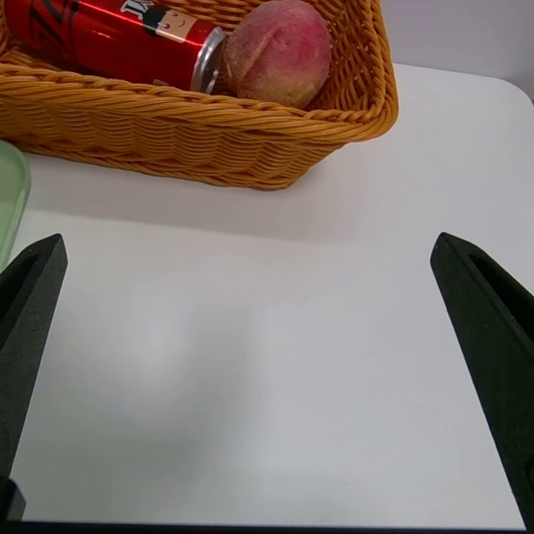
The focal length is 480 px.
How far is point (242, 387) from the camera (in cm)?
26.1
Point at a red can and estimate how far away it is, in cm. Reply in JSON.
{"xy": [113, 37], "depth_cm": 32.4}
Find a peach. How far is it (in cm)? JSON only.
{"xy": [279, 51], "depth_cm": 29.8}
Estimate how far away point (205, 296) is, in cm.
29.0
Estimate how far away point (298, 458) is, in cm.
24.3
